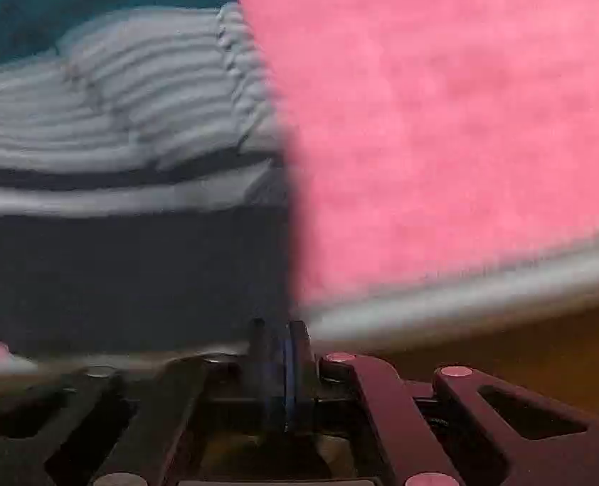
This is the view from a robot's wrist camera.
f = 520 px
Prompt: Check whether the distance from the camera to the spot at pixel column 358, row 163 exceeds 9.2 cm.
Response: Yep.

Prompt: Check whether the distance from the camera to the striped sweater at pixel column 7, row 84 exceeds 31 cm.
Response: Nope.

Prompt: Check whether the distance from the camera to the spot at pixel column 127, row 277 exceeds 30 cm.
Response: Nope.

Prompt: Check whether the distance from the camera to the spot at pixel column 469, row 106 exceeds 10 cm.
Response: Yep.

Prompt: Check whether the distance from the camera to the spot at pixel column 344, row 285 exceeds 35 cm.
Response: Nope.

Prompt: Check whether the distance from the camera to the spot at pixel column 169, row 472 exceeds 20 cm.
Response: Nope.

